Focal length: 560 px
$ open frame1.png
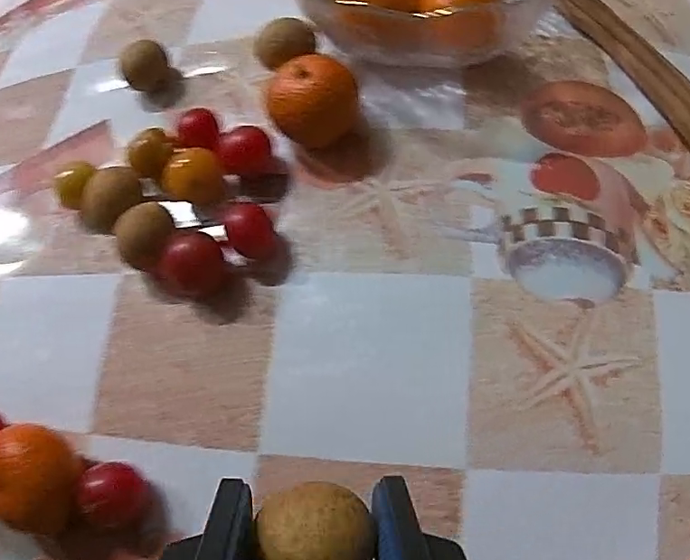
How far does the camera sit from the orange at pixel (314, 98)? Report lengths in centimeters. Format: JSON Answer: {"answer_cm": 19.0}
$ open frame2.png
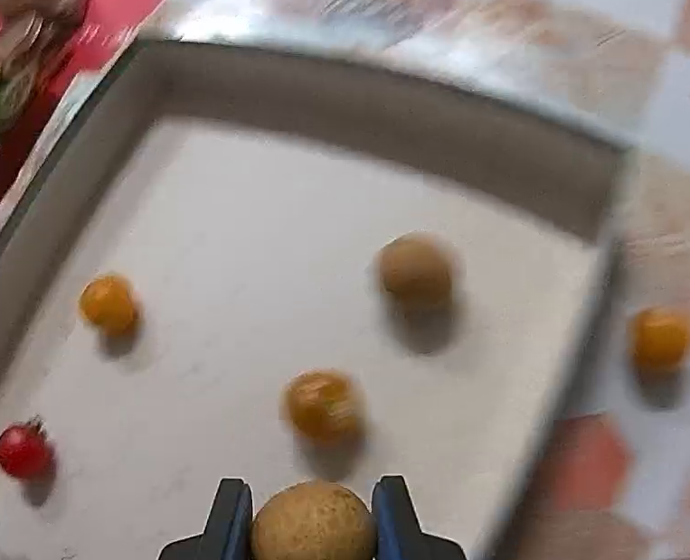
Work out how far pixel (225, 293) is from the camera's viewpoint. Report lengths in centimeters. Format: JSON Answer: {"answer_cm": 19.7}
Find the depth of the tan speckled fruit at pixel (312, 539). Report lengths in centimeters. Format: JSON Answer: {"answer_cm": 9.5}
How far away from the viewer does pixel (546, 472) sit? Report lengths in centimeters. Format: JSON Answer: {"answer_cm": 15.5}
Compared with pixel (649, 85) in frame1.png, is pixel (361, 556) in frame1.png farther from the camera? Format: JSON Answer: {"answer": false}
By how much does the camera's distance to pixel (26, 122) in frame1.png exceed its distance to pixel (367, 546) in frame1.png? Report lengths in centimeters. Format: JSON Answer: {"answer_cm": 15.7}
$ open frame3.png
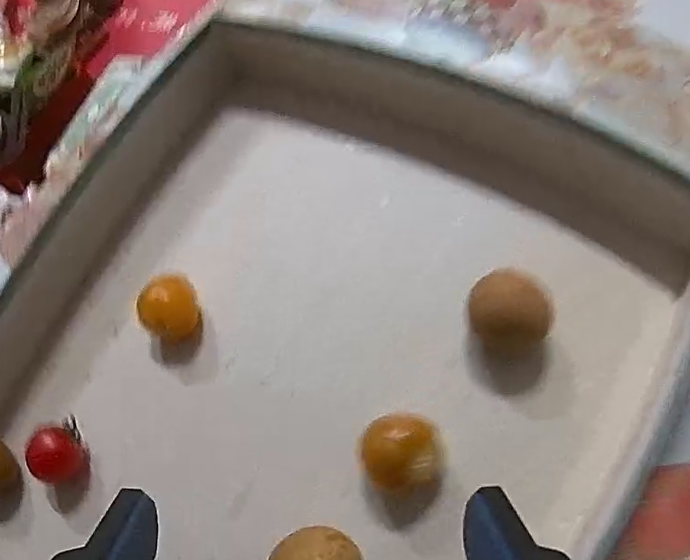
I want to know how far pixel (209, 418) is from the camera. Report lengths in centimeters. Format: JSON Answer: {"answer_cm": 17.5}
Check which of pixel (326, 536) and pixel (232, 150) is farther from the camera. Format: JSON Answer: {"answer": "pixel (232, 150)"}
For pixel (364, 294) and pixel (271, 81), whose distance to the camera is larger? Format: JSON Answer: {"answer": "pixel (271, 81)"}
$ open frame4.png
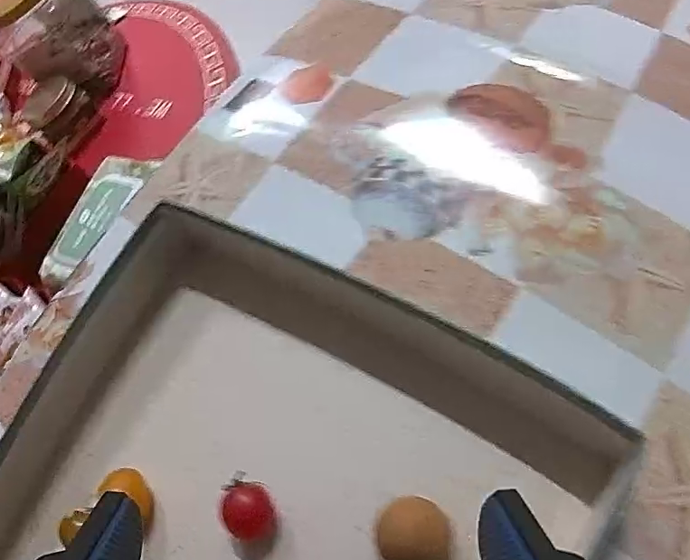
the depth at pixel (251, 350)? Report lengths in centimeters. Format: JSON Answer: {"answer_cm": 22.1}
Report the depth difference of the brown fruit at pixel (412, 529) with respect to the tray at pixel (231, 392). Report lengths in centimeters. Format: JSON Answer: {"answer_cm": -5.7}
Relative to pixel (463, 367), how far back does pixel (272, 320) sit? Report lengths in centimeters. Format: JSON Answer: {"answer_cm": 3.8}
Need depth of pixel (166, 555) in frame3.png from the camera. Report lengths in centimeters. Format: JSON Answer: {"answer_cm": 15.8}
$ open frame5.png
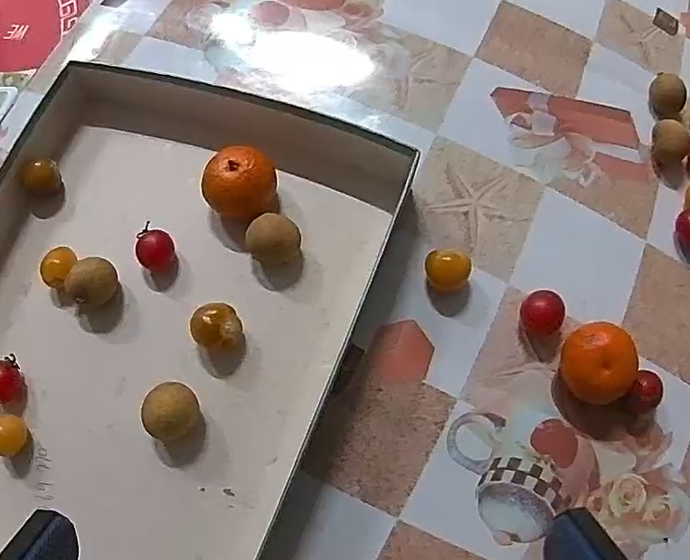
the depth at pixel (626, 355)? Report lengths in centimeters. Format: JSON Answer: {"answer_cm": 23.0}
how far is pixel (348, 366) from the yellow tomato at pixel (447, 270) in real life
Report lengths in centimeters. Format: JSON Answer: {"answer_cm": 6.5}
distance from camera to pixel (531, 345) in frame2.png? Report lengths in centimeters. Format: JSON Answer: {"answer_cm": 16.8}
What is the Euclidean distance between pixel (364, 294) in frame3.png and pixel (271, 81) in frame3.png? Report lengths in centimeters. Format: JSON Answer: {"answer_cm": 10.8}
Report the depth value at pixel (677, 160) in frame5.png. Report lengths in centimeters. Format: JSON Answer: {"answer_cm": 28.0}
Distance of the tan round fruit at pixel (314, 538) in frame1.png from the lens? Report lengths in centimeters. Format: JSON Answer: {"answer_cm": 9.3}
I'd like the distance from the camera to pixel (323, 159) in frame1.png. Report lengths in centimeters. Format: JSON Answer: {"answer_cm": 21.1}
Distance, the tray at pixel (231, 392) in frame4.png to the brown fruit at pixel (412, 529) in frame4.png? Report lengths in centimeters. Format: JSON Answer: {"answer_cm": 9.3}
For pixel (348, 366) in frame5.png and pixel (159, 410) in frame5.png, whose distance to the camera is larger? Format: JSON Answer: {"answer": "pixel (348, 366) in frame5.png"}
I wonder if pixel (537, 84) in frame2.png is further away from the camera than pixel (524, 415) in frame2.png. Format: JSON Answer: {"answer": true}
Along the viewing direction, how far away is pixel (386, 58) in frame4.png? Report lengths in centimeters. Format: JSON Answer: {"answer_cm": 28.1}
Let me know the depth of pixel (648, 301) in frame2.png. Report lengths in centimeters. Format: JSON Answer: {"answer_cm": 16.7}
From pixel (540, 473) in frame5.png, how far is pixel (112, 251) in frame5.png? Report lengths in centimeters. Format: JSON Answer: {"answer_cm": 24.3}
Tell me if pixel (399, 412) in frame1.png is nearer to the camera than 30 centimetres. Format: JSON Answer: {"answer": true}
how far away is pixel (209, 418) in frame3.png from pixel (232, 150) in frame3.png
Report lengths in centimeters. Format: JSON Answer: {"answer_cm": 10.8}
